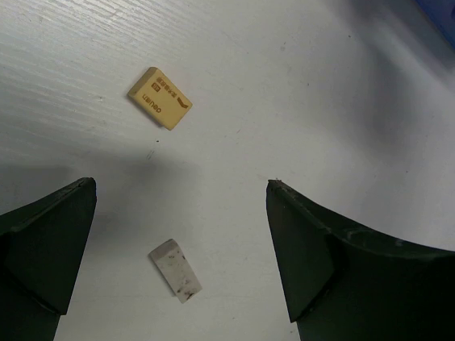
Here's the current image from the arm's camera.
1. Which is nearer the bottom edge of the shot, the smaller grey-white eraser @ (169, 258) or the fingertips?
The smaller grey-white eraser @ (169, 258) is nearer the bottom of the shot than the fingertips.
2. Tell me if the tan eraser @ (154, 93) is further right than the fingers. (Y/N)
N.
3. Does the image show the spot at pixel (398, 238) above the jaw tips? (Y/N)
N.
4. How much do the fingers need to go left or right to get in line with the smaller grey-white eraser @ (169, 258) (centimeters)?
Seen from the wrist camera, the smaller grey-white eraser @ (169, 258) is offset from the fingertips by 1.0 centimeters to the left.
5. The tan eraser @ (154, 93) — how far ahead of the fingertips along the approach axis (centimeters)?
The forward distance from the fingertips along the tool axis to the tan eraser @ (154, 93) is 5.9 centimeters.
